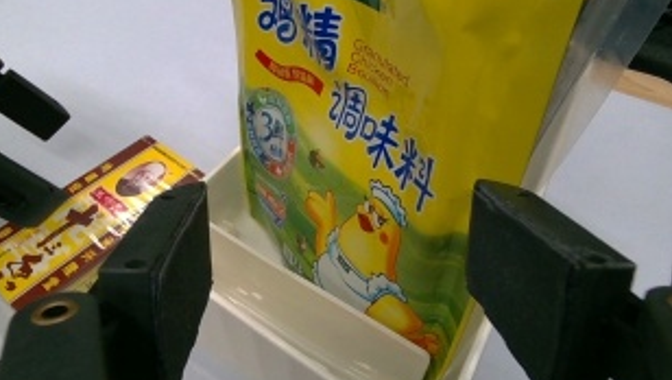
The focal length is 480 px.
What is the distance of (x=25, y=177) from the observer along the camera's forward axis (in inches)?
7.96

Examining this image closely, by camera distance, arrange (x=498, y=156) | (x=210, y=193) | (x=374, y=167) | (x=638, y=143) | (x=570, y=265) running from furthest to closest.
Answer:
(x=638, y=143) > (x=210, y=193) > (x=374, y=167) > (x=498, y=156) > (x=570, y=265)

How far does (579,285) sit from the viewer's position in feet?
0.230

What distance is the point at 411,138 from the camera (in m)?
0.136

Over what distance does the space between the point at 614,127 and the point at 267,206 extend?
0.283 metres

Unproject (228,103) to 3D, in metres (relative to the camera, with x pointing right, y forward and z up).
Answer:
(-0.084, 0.362, 0.067)

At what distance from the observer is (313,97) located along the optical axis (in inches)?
7.07

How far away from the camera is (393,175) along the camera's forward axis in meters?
0.149

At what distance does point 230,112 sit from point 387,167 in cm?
23.2

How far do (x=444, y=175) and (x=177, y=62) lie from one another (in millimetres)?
329

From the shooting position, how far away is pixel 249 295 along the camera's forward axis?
22.9 centimetres

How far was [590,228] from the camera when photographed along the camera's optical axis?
30.5 cm

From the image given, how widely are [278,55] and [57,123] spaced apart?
0.552 feet

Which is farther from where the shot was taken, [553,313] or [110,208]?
[110,208]

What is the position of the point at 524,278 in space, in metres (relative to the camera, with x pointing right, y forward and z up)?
(0.031, 0.082, -0.015)

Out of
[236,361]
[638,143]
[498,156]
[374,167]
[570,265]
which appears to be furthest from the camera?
[638,143]

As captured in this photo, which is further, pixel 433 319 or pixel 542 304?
pixel 433 319

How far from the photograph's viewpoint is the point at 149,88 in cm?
36.7

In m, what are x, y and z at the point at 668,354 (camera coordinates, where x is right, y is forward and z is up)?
(0.039, 0.060, -0.020)

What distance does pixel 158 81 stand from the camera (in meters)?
0.374

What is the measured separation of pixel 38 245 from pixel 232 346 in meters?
0.132

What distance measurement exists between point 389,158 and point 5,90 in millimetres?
227

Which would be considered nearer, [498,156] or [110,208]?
[498,156]
